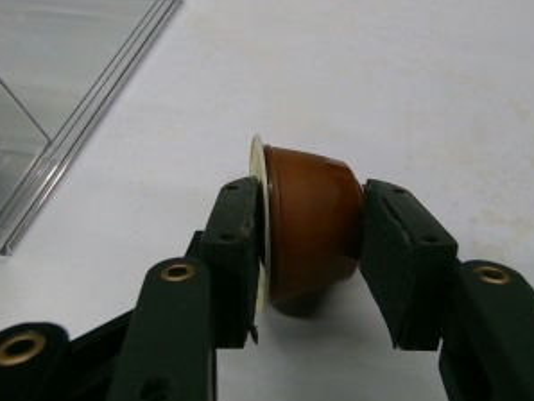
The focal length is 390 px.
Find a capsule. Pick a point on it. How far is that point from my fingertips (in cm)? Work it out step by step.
Where the fingertips would meet: pixel (309, 221), depth ~ 11.2 cm
Capsule: pixel (307, 228), depth ~ 9.4 cm
Forward = object depth - fingertip depth = 9.4 - 11.2 = -1.8 cm
Right of the fingertips ~ -0.2 cm
Down from the fingertips ~ 0.1 cm
Straight-line distance = sqrt(forward**2 + right**2 + down**2) = sqrt((-1.8)**2 + (-0.2)**2 + 0.1**2) = 1.8 cm
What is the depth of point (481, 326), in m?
0.060
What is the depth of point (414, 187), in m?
0.161
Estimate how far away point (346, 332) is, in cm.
13.0
